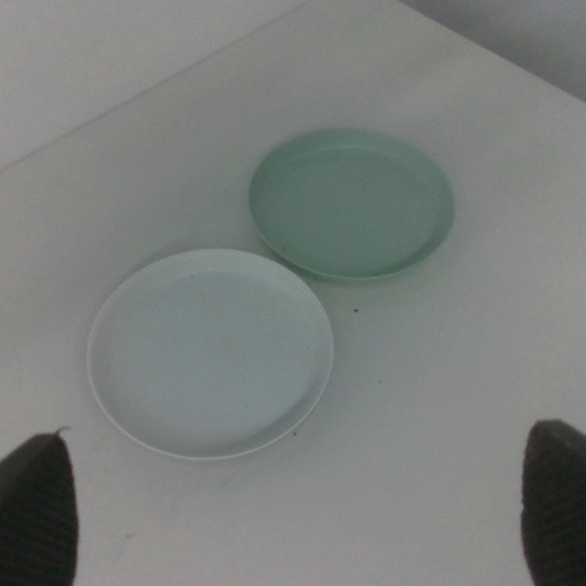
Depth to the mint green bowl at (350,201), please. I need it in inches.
Approx. 26.2 inches

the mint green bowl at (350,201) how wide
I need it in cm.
Approx. 18.1 centimetres

